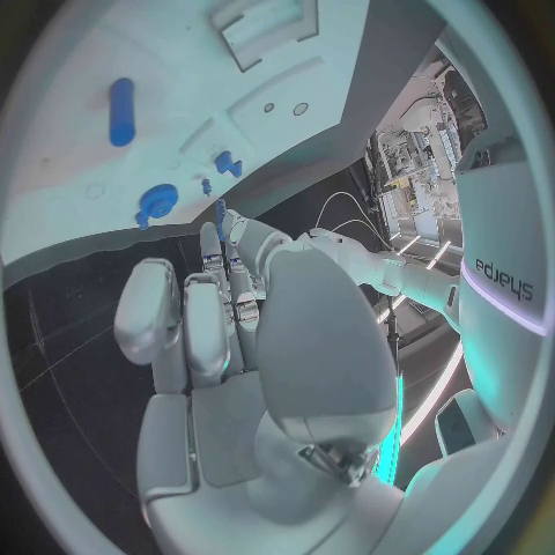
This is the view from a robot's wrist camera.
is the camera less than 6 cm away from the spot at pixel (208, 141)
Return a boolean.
false

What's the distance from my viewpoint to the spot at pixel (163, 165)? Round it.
Somewhere near 15 cm.

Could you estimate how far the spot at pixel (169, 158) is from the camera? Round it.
About 15 cm from the camera.

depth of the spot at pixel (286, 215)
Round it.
Roughly 70 cm from the viewpoint.

